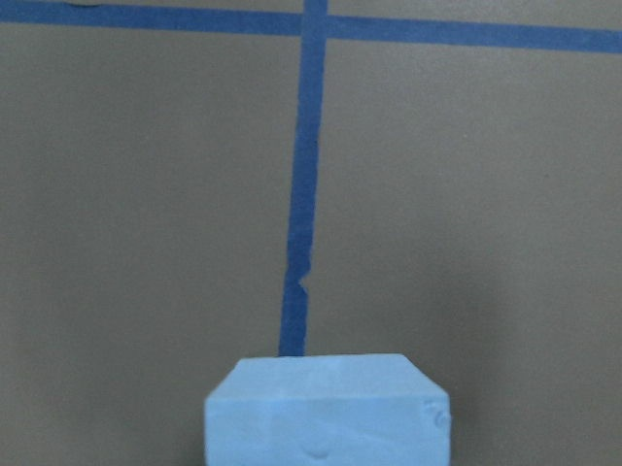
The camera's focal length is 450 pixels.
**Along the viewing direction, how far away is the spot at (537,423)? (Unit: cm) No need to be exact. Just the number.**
17

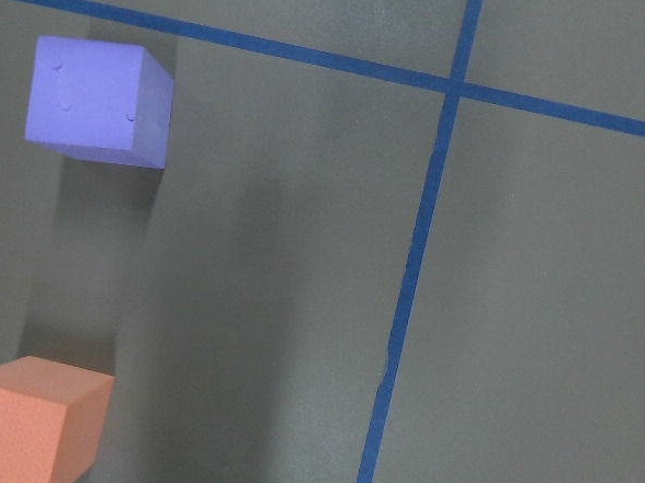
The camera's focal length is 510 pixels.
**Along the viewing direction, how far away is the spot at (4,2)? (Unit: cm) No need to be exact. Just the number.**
34

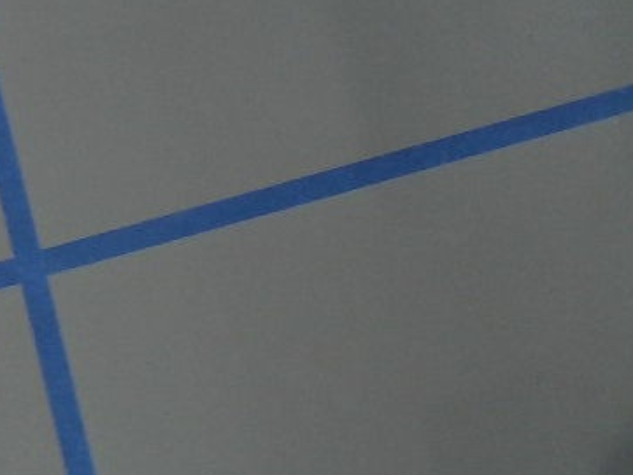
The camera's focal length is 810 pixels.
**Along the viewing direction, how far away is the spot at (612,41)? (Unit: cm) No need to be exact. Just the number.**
32

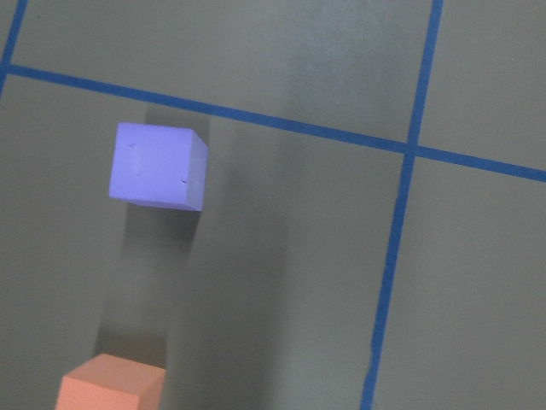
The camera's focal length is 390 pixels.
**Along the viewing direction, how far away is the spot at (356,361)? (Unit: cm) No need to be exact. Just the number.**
35

